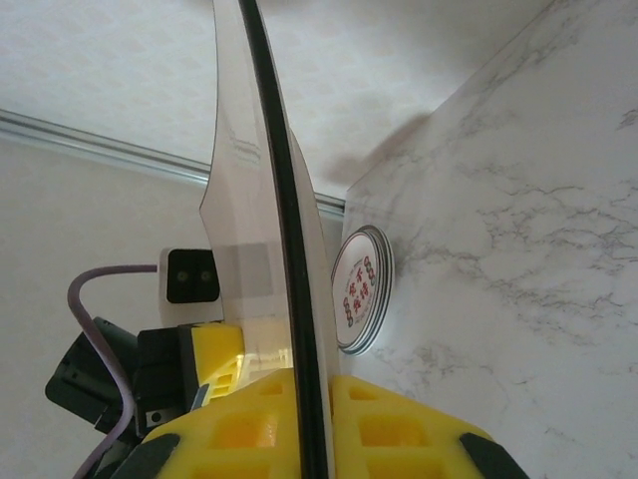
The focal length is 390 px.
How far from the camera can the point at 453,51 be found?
45.2 cm

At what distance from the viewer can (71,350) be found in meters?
0.302

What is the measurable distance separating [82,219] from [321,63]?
0.520 meters

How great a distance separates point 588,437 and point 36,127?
34.66 inches

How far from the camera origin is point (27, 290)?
0.648 metres

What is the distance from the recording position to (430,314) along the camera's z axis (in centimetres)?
46.5

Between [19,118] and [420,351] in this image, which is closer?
[420,351]

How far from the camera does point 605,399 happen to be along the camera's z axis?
25.9 cm

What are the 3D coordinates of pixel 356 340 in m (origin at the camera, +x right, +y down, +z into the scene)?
(0.053, 0.139, 0.555)

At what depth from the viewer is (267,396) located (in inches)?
3.05

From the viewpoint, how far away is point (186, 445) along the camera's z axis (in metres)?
0.061

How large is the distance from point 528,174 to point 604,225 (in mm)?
96

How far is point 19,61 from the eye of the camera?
1.784ft

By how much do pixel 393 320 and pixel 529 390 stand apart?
0.781 feet

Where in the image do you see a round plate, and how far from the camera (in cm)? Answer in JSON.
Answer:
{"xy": [361, 289], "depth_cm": 59.1}

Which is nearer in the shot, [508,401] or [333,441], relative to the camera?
[333,441]

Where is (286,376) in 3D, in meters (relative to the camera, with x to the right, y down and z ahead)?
(-0.007, 0.029, 0.086)

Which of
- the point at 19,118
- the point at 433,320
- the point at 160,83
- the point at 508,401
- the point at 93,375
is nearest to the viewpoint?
the point at 93,375
